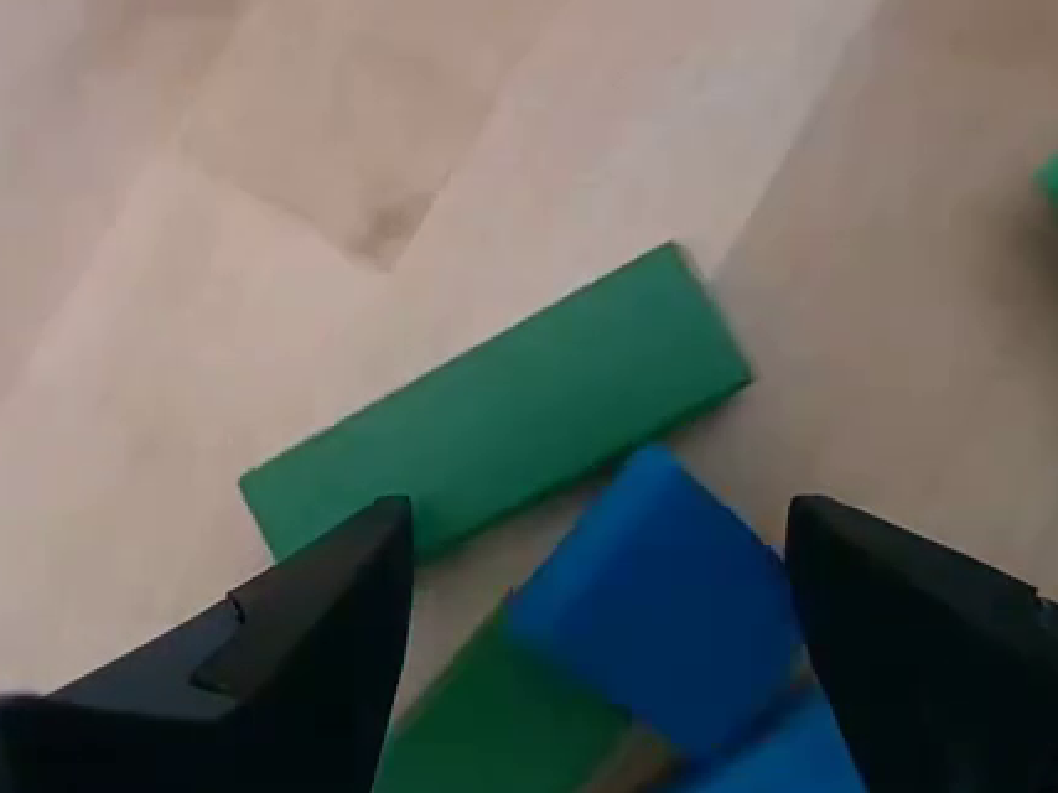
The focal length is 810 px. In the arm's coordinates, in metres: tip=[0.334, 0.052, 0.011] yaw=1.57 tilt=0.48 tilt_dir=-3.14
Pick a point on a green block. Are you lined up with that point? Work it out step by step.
Green block: at (620, 360)
Spot straight below the gripper: (593, 545)
Gap right in the picture ≈ 0.005 m
Gap up in the picture ≈ 0.027 m
Picture right, in the arm's axes = (cos(yaw), sin(yaw)) = (cos(1.57), sin(1.57)) = (0.001, 1.000)
Picture up, in the arm's axes = (-sin(yaw), cos(yaw)) = (-1.000, 0.001)
Move = gap right · picture right + gap up · picture up = 0.005 · (0.001, 1.000) + 0.027 · (-1.000, 0.001) = (-0.027, 0.005) m
Target = tip + move = (0.334, 0.052) + (-0.027, 0.005) = (0.307, 0.057) m
Length of the move = √((-0.027)² + 0.005²) = 0.027 m
Lined up (within 0.02 m)? 0.027 ≥ 0.02, so no
